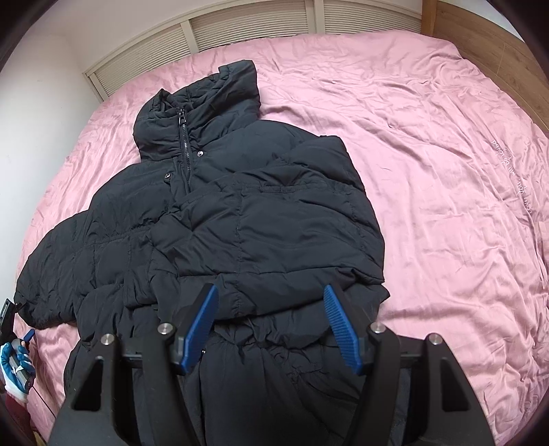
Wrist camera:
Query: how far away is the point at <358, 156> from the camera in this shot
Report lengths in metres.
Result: Around 0.319 metres.
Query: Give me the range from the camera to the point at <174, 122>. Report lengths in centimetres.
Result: 31.3 centimetres from the camera.
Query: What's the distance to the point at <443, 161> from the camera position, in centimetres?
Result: It's roughly 28.0 centimetres from the lens.
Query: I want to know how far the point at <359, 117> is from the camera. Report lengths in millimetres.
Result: Close to 354 millimetres.
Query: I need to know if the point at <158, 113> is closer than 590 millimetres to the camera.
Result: yes
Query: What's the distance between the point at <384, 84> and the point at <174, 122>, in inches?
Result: Around 21.5 inches, point to point.
